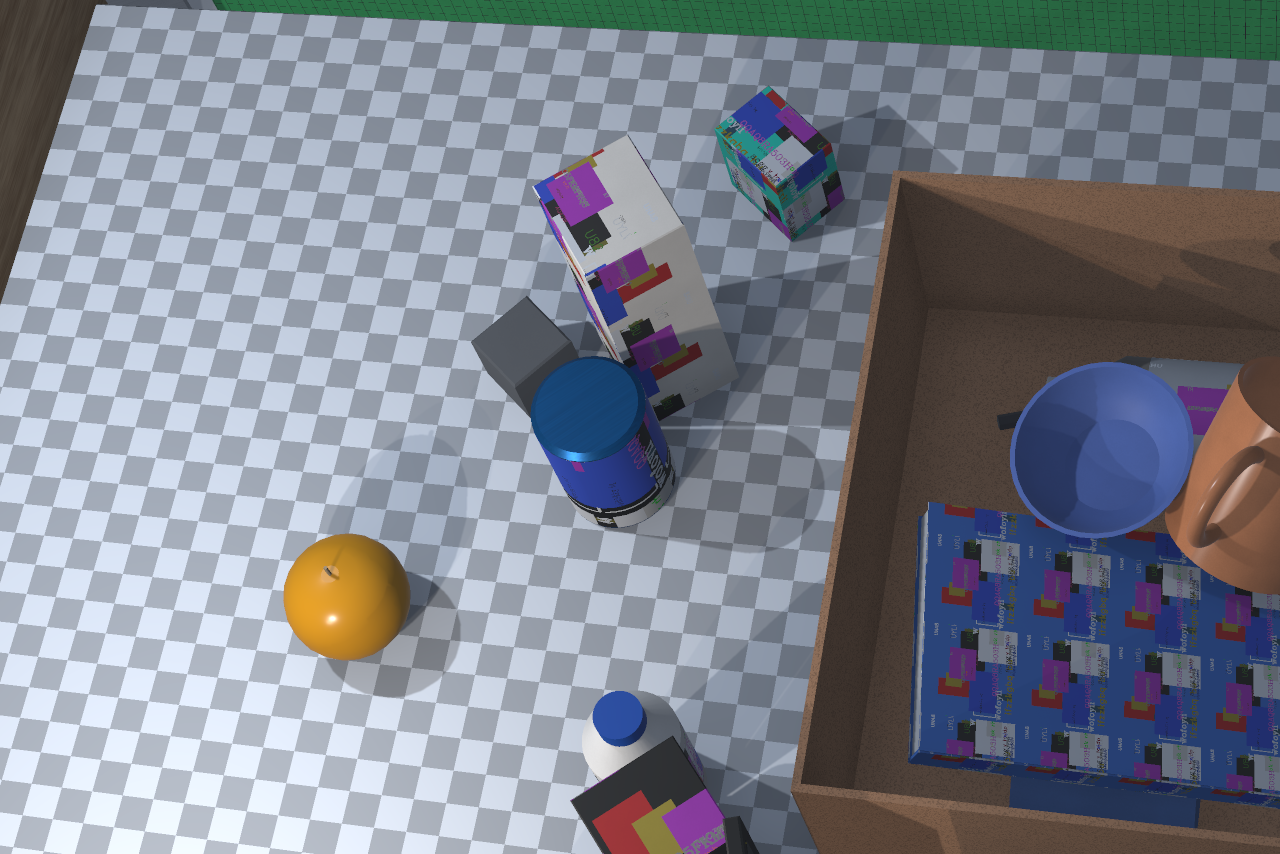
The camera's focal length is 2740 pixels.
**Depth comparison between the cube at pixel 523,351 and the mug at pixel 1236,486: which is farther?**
cube

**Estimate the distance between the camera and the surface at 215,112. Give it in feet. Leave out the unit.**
6.6

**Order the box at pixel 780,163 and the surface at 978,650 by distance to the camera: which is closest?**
surface at 978,650

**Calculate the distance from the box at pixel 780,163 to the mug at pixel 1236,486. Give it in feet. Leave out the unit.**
1.4

